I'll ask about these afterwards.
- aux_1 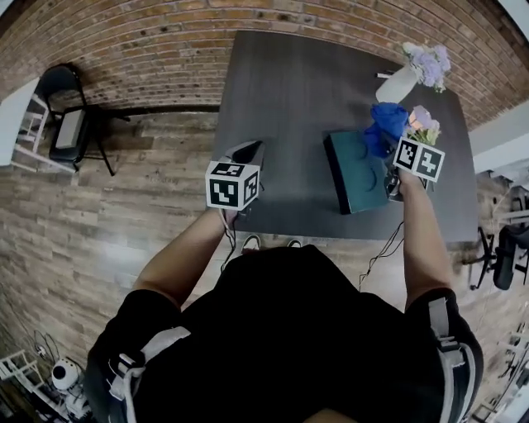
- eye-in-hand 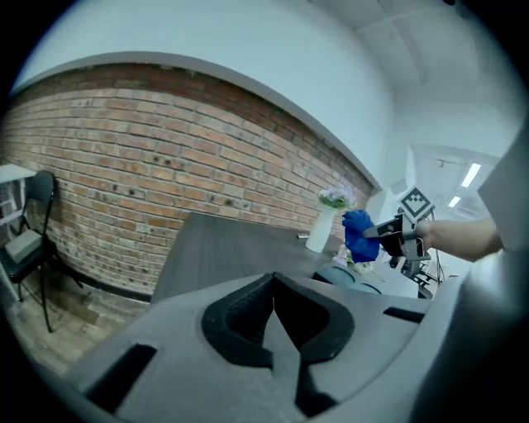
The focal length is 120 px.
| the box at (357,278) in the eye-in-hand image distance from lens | 287 millimetres |
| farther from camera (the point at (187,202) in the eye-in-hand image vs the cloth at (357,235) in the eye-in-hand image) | the point at (187,202) in the eye-in-hand image |
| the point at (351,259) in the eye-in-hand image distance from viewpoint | 544 millimetres |
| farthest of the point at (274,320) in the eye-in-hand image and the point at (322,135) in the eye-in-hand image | the point at (322,135) in the eye-in-hand image |
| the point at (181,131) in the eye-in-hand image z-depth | 454 millimetres |
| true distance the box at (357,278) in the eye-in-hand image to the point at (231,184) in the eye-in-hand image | 652 millimetres |
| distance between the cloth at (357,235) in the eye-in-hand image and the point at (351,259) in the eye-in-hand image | 360 millimetres |
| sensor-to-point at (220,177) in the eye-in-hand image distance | 594 millimetres |
